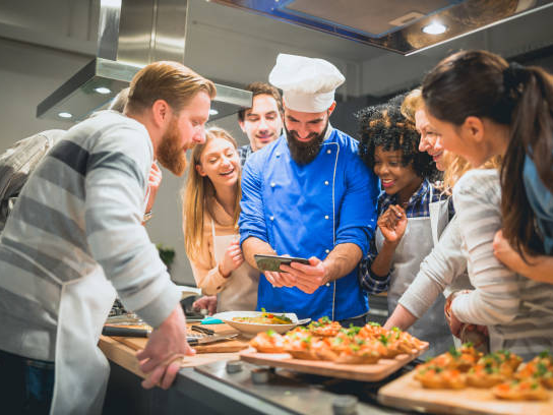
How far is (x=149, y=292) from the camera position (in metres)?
1.07

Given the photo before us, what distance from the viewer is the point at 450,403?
785mm

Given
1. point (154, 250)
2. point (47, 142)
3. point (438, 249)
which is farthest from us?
point (47, 142)

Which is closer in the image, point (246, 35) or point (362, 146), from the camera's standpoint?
point (362, 146)

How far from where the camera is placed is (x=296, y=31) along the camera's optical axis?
5.96m

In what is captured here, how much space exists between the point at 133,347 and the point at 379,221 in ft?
3.63

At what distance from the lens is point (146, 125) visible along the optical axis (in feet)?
4.84

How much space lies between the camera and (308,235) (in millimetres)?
2055

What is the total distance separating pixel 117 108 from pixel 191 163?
0.80 meters

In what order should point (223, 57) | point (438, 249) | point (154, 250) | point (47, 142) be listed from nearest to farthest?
1. point (154, 250)
2. point (438, 249)
3. point (47, 142)
4. point (223, 57)

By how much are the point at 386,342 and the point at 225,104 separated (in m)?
1.57

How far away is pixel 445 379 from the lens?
2.81 feet

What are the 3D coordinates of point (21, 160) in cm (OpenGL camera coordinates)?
(-98, 18, -183)

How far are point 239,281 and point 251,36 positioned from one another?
4733 millimetres

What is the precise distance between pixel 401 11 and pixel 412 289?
92cm

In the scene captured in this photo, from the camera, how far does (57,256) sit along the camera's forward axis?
1225 mm

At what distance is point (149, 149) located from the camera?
128 cm

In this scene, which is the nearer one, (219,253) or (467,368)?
(467,368)

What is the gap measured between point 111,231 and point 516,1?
141 cm

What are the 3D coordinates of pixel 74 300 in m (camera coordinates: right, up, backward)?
(-0.53, -0.24, -1.24)

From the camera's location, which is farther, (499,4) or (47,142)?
(47,142)

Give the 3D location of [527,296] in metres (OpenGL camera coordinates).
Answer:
(0.59, -0.21, -1.12)

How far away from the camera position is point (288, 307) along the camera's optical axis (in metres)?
2.06
